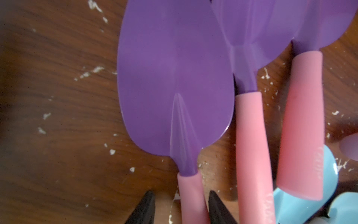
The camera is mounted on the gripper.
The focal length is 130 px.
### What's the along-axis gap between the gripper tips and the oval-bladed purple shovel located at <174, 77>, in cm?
2.5 cm

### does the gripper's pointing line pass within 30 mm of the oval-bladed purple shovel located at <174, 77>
no

